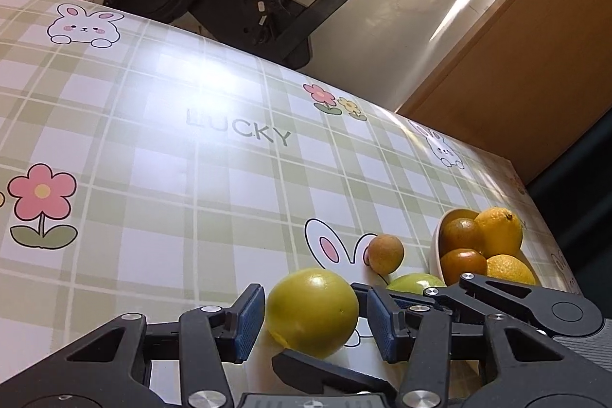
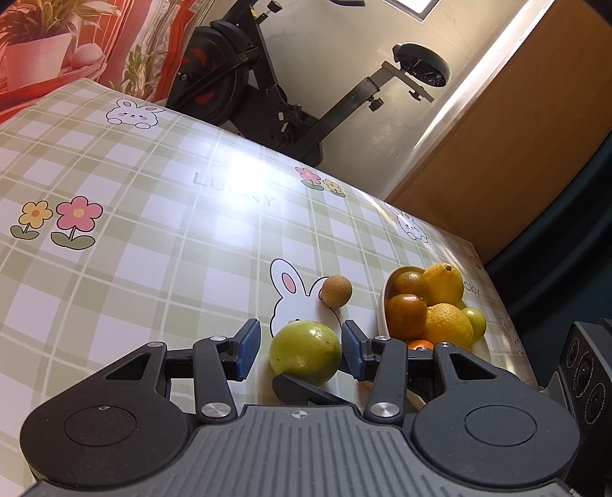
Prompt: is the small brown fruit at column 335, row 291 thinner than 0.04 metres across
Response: Yes

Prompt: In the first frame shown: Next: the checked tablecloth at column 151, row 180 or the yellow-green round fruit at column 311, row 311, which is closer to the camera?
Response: Of the yellow-green round fruit at column 311, row 311 and the checked tablecloth at column 151, row 180, the one nearer the lens is the yellow-green round fruit.

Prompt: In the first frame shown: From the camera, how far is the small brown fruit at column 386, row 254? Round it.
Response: Along the camera's viewing axis, the small brown fruit at column 386, row 254 is 0.24 metres out.

